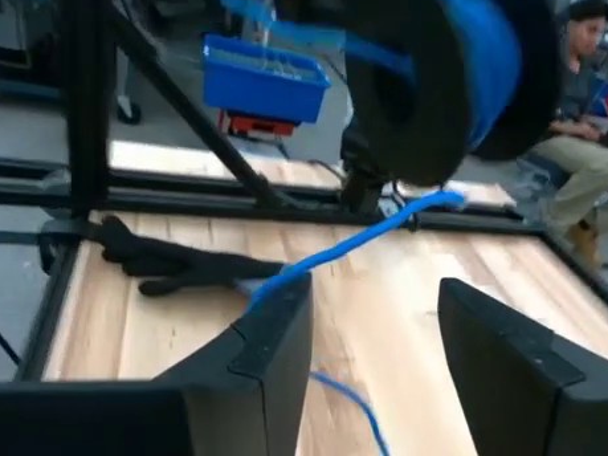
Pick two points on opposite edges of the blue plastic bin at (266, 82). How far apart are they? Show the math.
Physical size ≈ 51.8 cm
Edge pixels: (204, 69), (324, 93)
Size in the image = √((324 − 204)² + (93 − 69)²) = 122 px
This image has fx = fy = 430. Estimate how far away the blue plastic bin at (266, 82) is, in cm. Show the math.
Depth = focal length × physical size ÷ size in the image = 430 × 51.8 ÷ 122 = 182.6 cm
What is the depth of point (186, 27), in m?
0.188
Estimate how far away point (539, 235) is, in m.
0.775
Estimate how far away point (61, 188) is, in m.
0.488
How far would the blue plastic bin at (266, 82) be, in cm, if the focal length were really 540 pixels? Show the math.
Depth = focal length × physical size ÷ size in the image = 540 × 51.8 ÷ 122 = 229.3 cm
